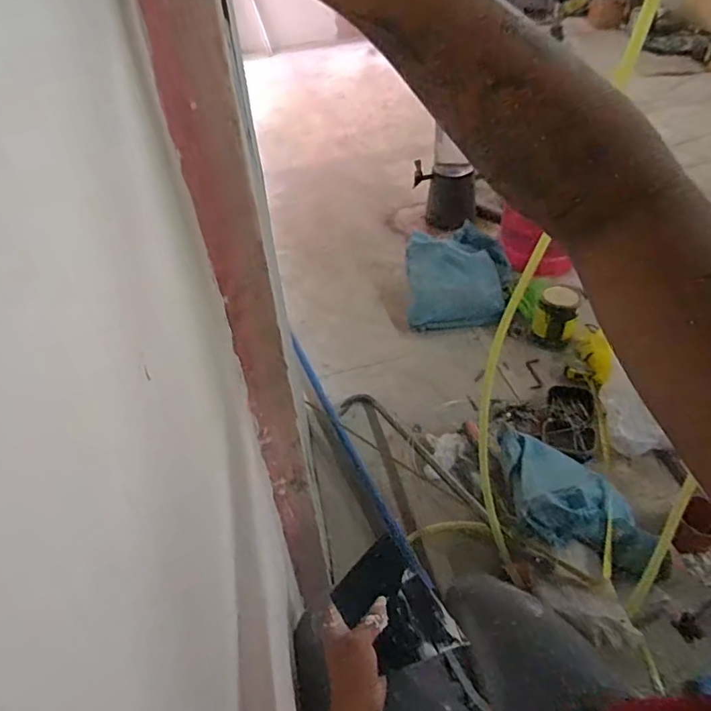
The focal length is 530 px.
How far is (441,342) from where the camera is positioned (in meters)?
1.341

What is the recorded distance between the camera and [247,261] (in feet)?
1.423

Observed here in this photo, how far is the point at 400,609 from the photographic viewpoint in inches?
22.16

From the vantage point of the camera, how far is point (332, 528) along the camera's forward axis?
99.0 cm

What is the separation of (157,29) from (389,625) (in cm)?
55.3

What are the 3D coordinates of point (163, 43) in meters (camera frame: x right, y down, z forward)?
(-0.117, -0.190, 0.328)

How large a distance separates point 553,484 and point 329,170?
1476 millimetres

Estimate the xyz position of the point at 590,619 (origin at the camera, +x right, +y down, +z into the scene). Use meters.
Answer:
(0.316, 0.355, 0.717)

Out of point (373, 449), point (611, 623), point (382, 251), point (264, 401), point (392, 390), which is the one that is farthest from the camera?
point (382, 251)

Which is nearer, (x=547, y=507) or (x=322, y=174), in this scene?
(x=547, y=507)

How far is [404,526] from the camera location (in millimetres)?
1004

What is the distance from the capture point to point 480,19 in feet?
0.899

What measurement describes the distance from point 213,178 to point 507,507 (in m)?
0.776

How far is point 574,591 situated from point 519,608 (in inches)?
3.90

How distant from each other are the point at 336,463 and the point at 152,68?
862 mm

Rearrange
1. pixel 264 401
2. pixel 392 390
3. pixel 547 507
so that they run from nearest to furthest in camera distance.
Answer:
pixel 264 401, pixel 547 507, pixel 392 390

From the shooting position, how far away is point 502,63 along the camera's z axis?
28.4 centimetres

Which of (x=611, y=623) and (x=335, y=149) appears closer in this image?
(x=611, y=623)

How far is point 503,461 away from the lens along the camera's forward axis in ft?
3.329

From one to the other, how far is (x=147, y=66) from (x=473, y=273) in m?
1.089

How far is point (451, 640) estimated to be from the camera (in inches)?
21.29

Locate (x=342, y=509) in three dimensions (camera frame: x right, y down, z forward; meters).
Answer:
(-0.025, 0.294, 1.012)
